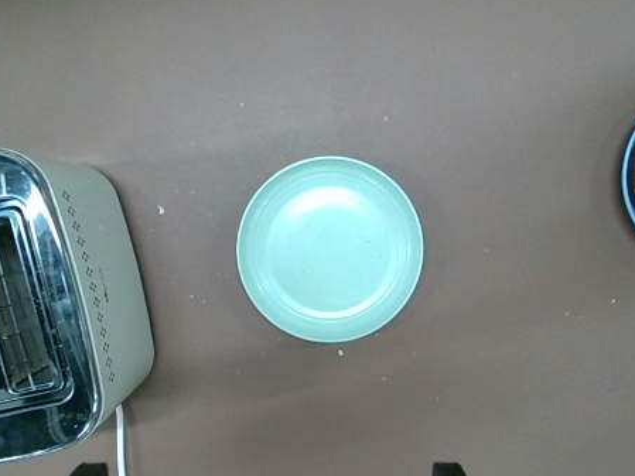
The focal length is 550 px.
Prompt: What's the distance from my viewpoint to pixel (516,427)?
Response: 621 millimetres

Prompt: What's the distance from my viewpoint to pixel (132,328)?
Response: 534 millimetres

Prompt: What's the distance from my viewpoint to pixel (37,427)?
Response: 427 millimetres

Prompt: What's the distance from my viewpoint to pixel (253,211)?
Response: 585 millimetres

Prompt: What's the distance from my viewpoint to pixel (589,456)?
Response: 625 millimetres

Prompt: What's the distance from my viewpoint to pixel (536,257)?
Response: 615 millimetres

Prompt: How far is pixel (280,353) from me, looking through this camera?
Response: 611 millimetres

